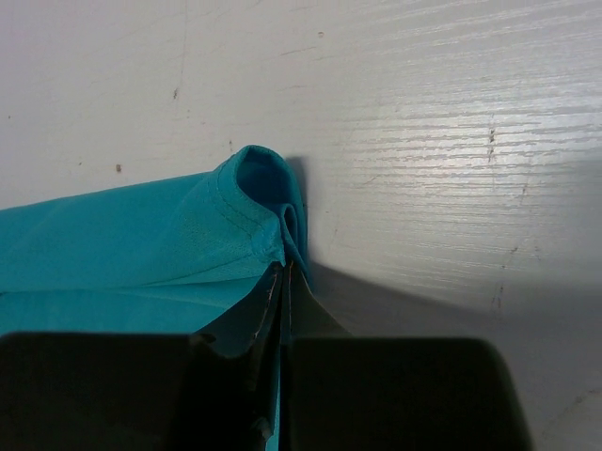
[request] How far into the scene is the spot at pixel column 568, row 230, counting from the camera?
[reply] 99 mm
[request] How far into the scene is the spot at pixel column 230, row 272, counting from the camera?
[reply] 176 mm
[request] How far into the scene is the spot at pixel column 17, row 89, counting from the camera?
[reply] 330 mm
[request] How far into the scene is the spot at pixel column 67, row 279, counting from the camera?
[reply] 277 mm
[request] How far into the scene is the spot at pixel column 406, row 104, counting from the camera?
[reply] 122 mm
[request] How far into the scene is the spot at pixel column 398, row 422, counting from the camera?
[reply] 29 mm
